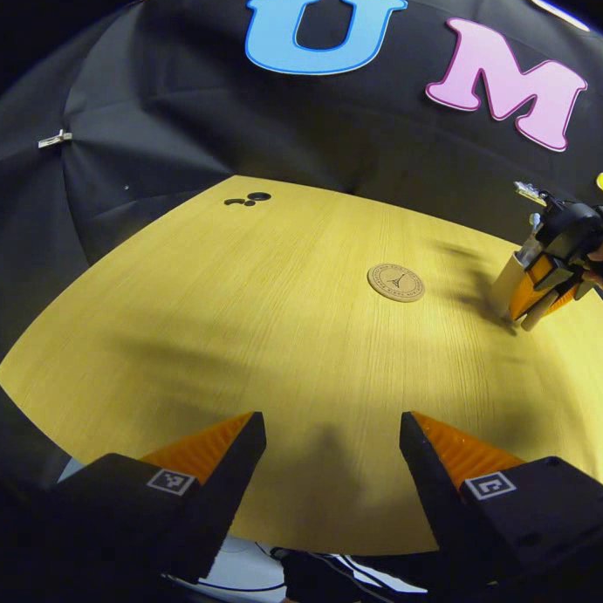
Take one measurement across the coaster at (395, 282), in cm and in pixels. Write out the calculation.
True size: about 9.6 cm
Edge pixels: (367, 271), (423, 293)
Apparent size = sqrt((423 - 367)^2 + (293 - 271)^2) = 60 px
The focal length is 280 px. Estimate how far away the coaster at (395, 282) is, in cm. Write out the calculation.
Depth = focal length * true size / apparent size = 280 * 9.6 / 60 = 44.8 cm
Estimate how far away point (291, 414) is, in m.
0.23
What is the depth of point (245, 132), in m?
0.54
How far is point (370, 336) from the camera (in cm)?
33.4
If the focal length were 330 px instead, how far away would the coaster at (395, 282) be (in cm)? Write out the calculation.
Depth = focal length * true size / apparent size = 330 * 9.6 / 60 = 52.8 cm
